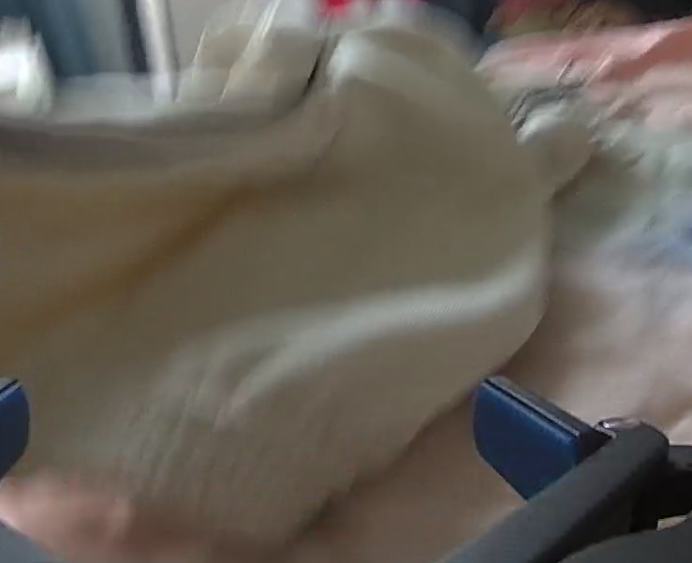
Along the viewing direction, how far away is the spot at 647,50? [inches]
roughly 22.4 inches
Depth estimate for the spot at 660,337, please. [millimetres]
roughly 302 millimetres
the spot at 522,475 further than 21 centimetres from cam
no
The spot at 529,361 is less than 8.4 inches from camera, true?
no
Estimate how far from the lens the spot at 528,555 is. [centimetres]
roughly 6.7 centimetres
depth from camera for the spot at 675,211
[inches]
roughly 15.8 inches
